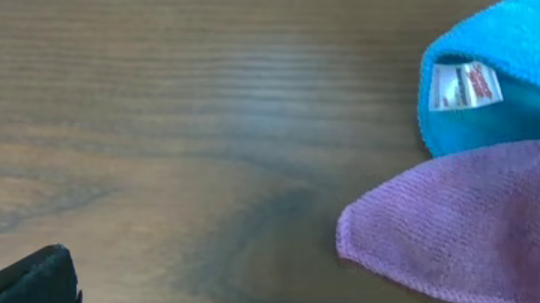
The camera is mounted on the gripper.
- the small white tag at (x=464, y=89) width (real): 1.1 inches
- larger camera distance the small white tag at (x=464, y=89) or the purple cloth at (x=461, y=230): The small white tag
- 3D distance between the purple cloth at (x=461, y=230) and the small white tag at (x=464, y=89): 2.7 inches
